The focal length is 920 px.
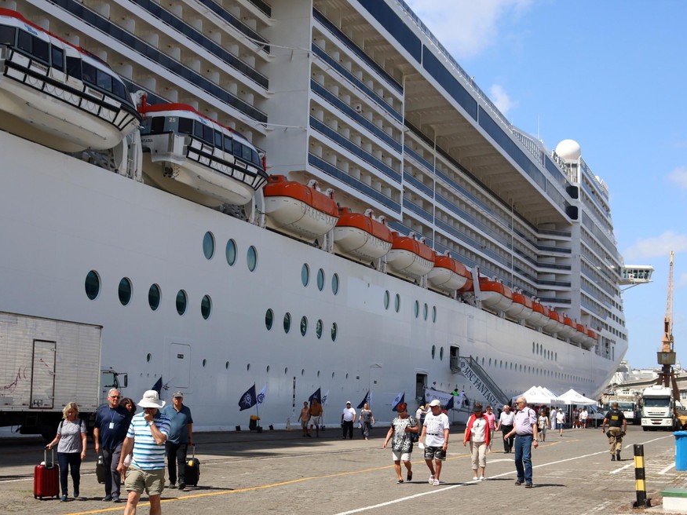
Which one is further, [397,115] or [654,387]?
[654,387]

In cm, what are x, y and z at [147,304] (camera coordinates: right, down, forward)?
(-536, 130, 2535)

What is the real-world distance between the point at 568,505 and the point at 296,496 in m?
3.87

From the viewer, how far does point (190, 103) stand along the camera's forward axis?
102 feet

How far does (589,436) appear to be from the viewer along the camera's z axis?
42.7 meters

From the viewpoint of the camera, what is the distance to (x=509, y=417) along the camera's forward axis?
21888 mm

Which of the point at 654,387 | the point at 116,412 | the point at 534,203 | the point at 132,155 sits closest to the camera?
the point at 116,412

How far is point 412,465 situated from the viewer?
20804 mm

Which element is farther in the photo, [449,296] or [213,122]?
[449,296]

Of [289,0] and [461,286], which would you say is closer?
[289,0]

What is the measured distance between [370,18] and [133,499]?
34.5 m

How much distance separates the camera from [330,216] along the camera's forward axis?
3480cm

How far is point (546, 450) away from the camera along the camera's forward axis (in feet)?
95.5

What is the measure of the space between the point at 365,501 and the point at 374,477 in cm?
409

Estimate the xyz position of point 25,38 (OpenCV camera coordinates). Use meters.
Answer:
(-7.09, -4.87, 20.74)

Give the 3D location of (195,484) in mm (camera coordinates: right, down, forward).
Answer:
(-2255, 3455, 14096)

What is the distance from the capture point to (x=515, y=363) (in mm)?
62836

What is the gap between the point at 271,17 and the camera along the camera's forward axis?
3662 centimetres

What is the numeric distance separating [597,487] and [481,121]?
43475 mm

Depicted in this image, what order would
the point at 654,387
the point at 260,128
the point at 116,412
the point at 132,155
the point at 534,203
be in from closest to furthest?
the point at 116,412
the point at 132,155
the point at 260,128
the point at 654,387
the point at 534,203

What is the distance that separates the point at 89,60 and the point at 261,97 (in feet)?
44.0

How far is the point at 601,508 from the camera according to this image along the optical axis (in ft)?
41.5

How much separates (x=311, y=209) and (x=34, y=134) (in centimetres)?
1218
